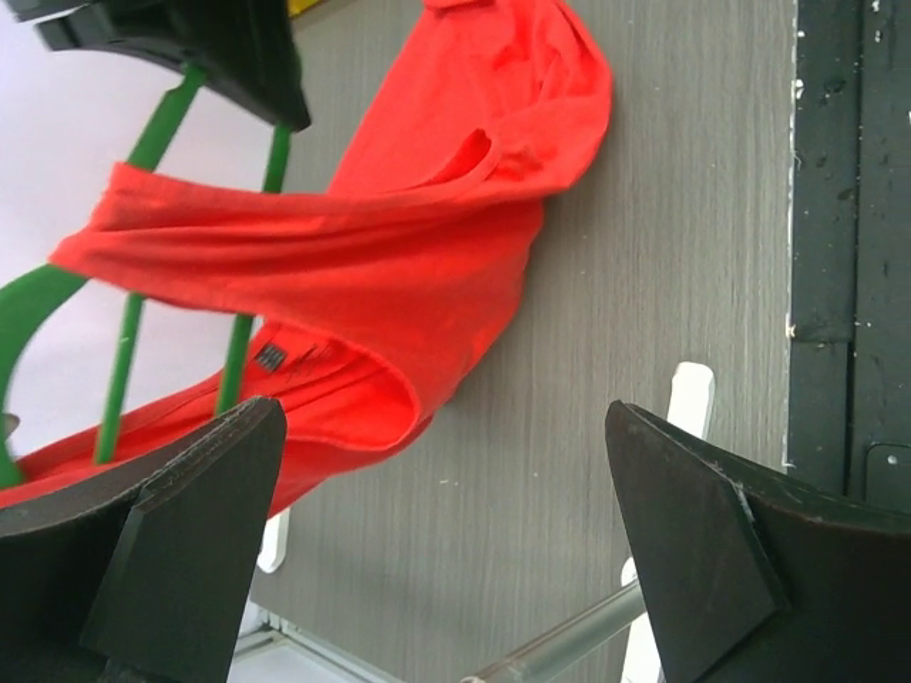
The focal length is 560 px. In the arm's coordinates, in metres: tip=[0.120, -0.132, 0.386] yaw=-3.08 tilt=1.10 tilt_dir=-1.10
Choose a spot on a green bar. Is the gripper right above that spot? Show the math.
Green bar: pixel (229, 392)
Going straight down, the gripper lands at: (738, 396)
Gap right in the picture: about -0.198 m
Gap up in the picture: about 0.005 m
Picture right, in the arm's axes = (cos(yaw), sin(yaw)) = (cos(-3.08), sin(-3.08)) = (-0.998, -0.062)
Picture up, in the arm's axes = (-sin(yaw), cos(yaw)) = (0.062, -0.998)
Move = gap right * picture right + gap up * picture up = -0.198 * (-0.998, -0.062) + 0.005 * (0.062, -0.998) = (0.198, 0.007) m
New position = tip + move = (0.120, -0.132) + (0.198, 0.007) = (0.318, -0.125) m
Length of the move = sqrt(0.198^2 + 0.007^2) = 0.198 m
Lined up (within 0.02 m)? 0.198 >= 0.02, so no
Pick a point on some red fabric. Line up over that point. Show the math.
Red fabric: pixel (385, 278)
Going straight down, the gripper lands at: (738, 396)
Gap right in the picture: about -0.159 m
Gap up in the picture: about 0.078 m
Picture right, in the arm's axes = (cos(yaw), sin(yaw)) = (cos(-3.08), sin(-3.08)) = (-0.998, -0.062)
Picture up, in the arm's axes = (-sin(yaw), cos(yaw)) = (0.062, -0.998)
Move = gap right * picture right + gap up * picture up = -0.159 * (-0.998, -0.062) + 0.078 * (0.062, -0.998) = (0.164, -0.068) m
New position = tip + move = (0.120, -0.132) + (0.164, -0.068) = (0.284, -0.200) m
Length of the move = sqrt(0.164^2 + (-0.068)^2) = 0.178 m
Lined up before the move (within 0.02 m)? 0.178 >= 0.02, so no
